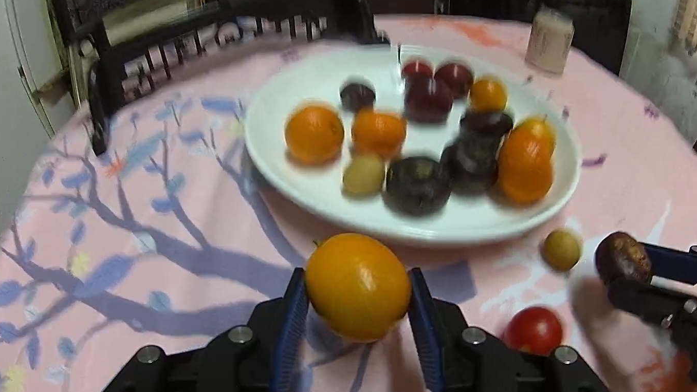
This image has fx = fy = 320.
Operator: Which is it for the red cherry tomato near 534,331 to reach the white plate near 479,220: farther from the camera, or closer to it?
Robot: Farther
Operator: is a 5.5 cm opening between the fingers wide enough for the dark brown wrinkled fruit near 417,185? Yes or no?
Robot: Yes
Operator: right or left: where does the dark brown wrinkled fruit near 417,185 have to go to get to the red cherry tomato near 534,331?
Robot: Right
